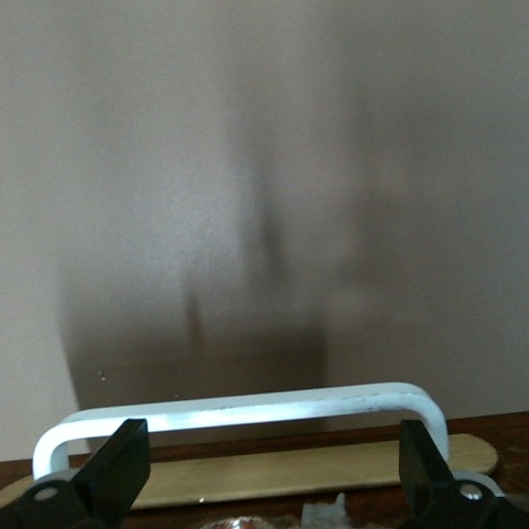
Operator: How far do the fingertips need to slide left or right to match up with the handle? (Unit: centimetres) Use signs: + is right.
Robot: 4.8
Operator: Operator here: in the gripper camera, should I jog up or down to aim at the handle?
Robot: up
Operator: How much does the wrist need to advance for the fingertips to be even with the handle? (Unit: centimetres)
Robot: 0.8
